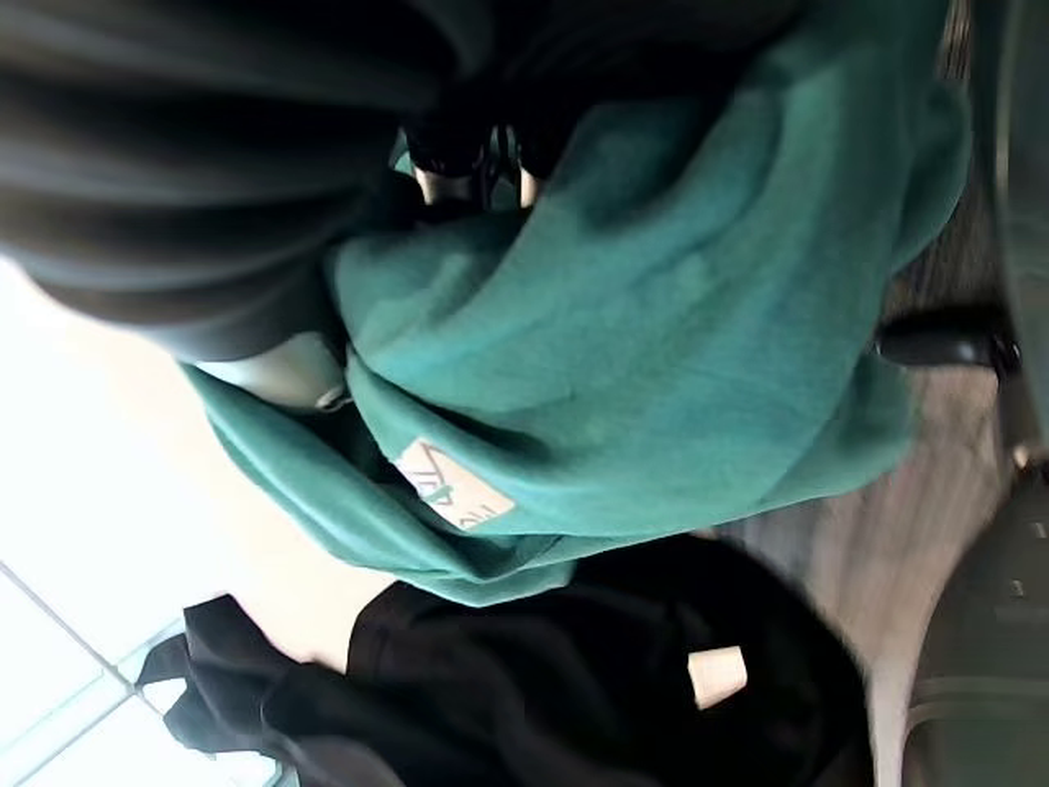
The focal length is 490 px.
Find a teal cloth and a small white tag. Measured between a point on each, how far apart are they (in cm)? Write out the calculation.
Teal cloth: pixel (635, 356), depth: about 6.7 cm
Small white tag: pixel (443, 482), depth: about 8.2 cm
Gap across the image: about 3.4 cm
Depth gap = 8.2 - 6.7 = 1.5 cm
Distance = sqrt(gap across the image^2 + depth gap^2) = sqrt(3.4^2 + 1.5^2) = 3.7 cm
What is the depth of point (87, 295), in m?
0.06
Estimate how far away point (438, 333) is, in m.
0.07
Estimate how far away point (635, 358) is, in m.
0.07
